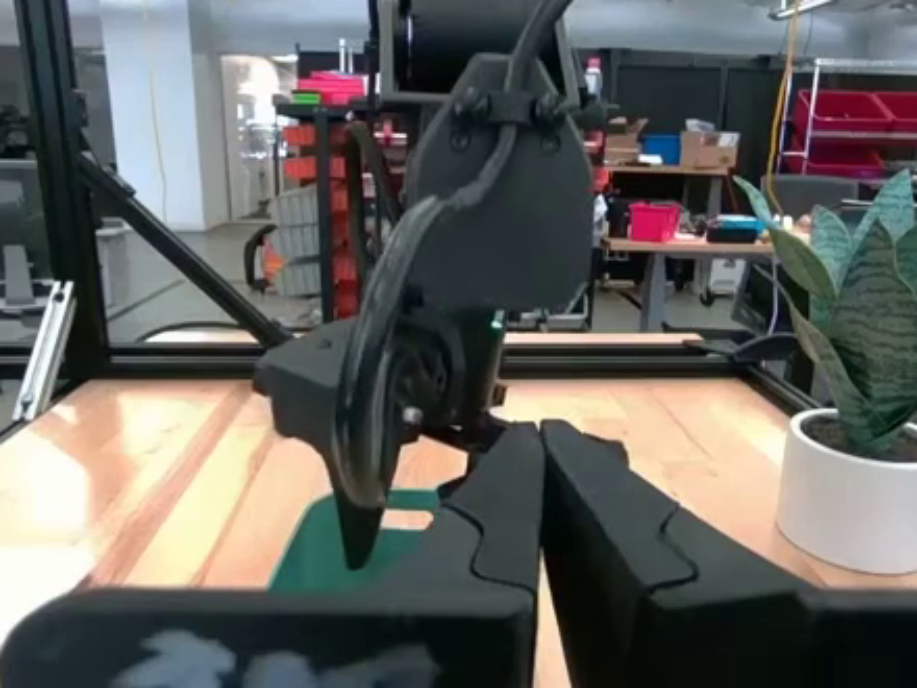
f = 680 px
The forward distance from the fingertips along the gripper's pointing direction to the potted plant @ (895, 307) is 25 centimeters.
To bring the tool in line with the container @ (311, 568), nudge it left.
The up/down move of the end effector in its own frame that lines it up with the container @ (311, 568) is 19 centimeters down.
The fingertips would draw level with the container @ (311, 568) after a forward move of 20 centimeters.
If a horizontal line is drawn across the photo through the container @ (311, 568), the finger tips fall above it.
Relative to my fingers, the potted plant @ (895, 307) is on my right.
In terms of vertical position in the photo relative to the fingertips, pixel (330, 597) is further down.
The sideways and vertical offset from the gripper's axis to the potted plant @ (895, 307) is 22 centimeters to the right and 6 centimeters down.
